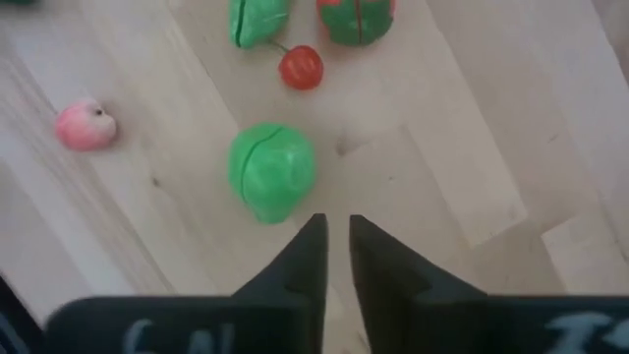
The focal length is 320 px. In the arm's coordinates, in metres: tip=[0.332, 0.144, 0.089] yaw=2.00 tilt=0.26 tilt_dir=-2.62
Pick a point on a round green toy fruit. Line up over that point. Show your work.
Round green toy fruit: at (271, 152)
Going straight down, the gripper lands at: (333, 187)
Gap right in the picture ~ -0.033 m
Gap up in the picture ~ 0.024 m
Picture right, in the arm's axes = (cos(yaw), sin(yaw)) = (cos(2.00), sin(2.00)) = (-0.416, 0.909)
Picture up, in the arm's axes = (-sin(yaw), cos(yaw)) = (-0.909, -0.416)
Move = gap right * picture right + gap up * picture up = -0.033 * (-0.416, 0.909) + 0.024 * (-0.909, -0.416) = (-0.008, -0.040) m
New position = tip + move = (0.332, 0.144) + (-0.008, -0.040) = (0.324, 0.104) m
Distance to move = sqrt((-0.008)**2 + (-0.040)**2) = 0.041 m
Lined up already (within 0.02 m)? 0.041 >= 0.02, so no
